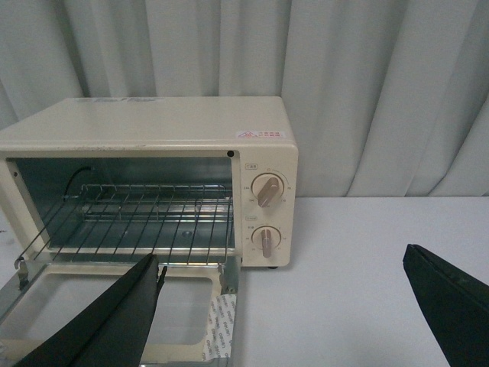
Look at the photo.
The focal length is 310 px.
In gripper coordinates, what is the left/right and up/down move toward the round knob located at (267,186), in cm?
right: 1.7, down: 9.8
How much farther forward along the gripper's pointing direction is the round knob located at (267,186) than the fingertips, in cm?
21.6
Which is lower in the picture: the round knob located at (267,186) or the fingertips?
the fingertips
